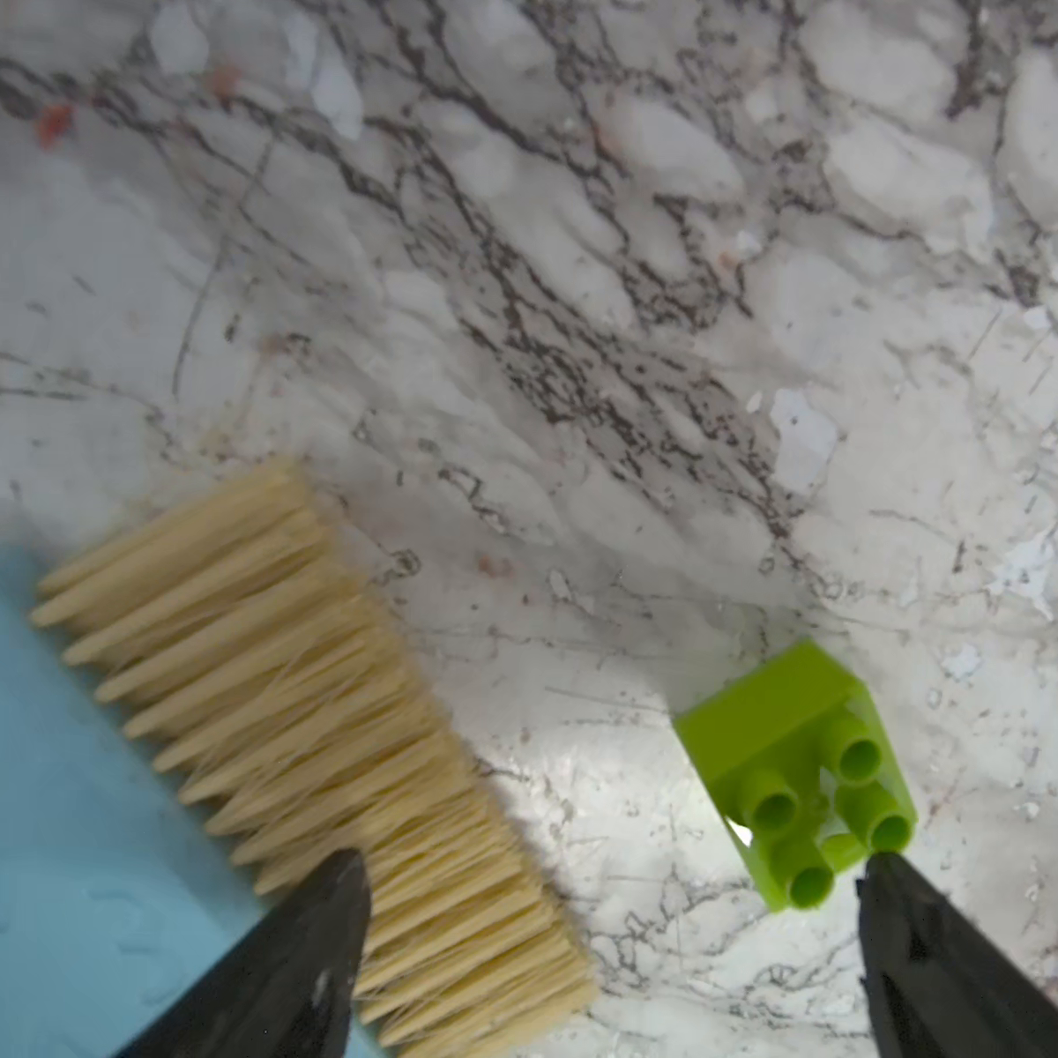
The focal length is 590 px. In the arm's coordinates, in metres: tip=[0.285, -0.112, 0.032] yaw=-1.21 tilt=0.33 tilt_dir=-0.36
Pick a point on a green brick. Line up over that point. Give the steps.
Green brick: at (786, 743)
Going straight down, the gripper lands at: (585, 792)
Gap right in the picture ≈ 0.030 m
Gap up in the picture ≈ 0.017 m
Picture right, in the arm's axes = (cos(yaw), sin(yaw)) = (cos(-1.21), sin(-1.21)) = (0.353, -0.936)
Picture up, in the arm's axes = (-sin(yaw), cos(yaw)) = (0.936, 0.353)
Move = gap right × picture right + gap up × picture up = 0.030 × (0.353, -0.936) + 0.017 × (0.936, 0.353) = (0.027, -0.022) m
Goal = tip + move = (0.285, -0.112) + (0.027, -0.022) = (0.312, -0.134) m
Length of the move = √(0.027² + (-0.022)²) = 0.035 m
Lined up before moving (within 0.02 m)? 0.035 ≥ 0.02, so no
